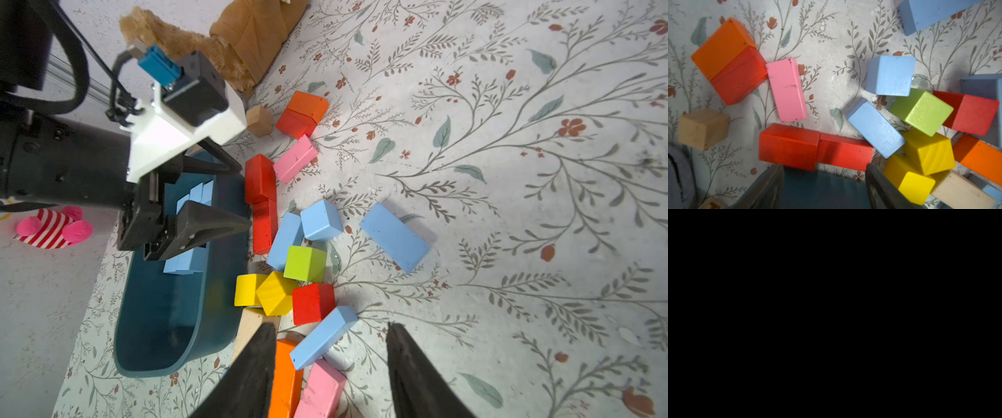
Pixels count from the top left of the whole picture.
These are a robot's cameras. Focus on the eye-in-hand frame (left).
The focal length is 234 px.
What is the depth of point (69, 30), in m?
0.143
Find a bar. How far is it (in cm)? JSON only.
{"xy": [322, 337], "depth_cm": 19.7}
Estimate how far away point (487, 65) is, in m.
0.229
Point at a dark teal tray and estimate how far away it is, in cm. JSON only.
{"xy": [162, 326], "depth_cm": 31.9}
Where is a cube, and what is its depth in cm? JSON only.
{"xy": [322, 220], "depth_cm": 23.2}
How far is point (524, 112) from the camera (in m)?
0.200
